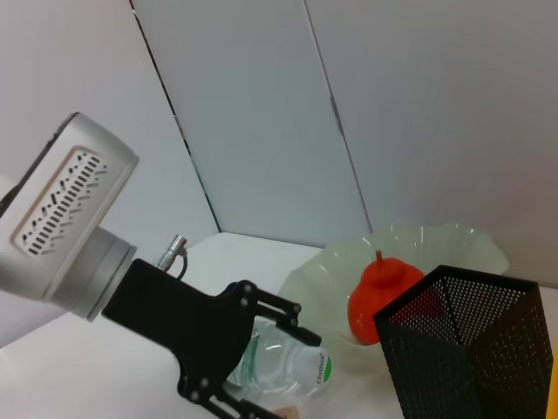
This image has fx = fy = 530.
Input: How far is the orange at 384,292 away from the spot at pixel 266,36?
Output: around 36.2 cm
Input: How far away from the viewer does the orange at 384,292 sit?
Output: around 47.7 cm
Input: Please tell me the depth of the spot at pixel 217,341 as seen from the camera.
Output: around 34.5 cm
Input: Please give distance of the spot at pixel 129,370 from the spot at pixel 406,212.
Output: around 36.6 cm
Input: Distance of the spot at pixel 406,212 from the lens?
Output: around 61.0 cm
